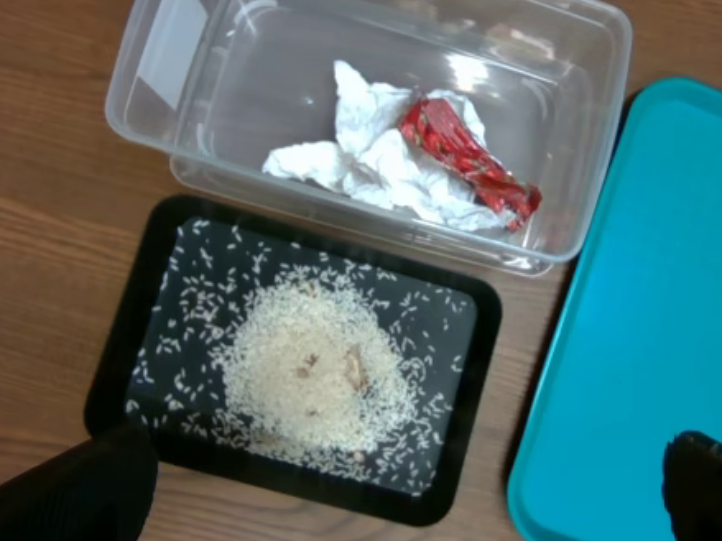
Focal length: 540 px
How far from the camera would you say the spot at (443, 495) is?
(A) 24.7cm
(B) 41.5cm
B
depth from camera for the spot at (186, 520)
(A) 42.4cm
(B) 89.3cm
A
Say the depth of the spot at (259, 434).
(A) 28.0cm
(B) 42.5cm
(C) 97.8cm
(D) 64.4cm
B
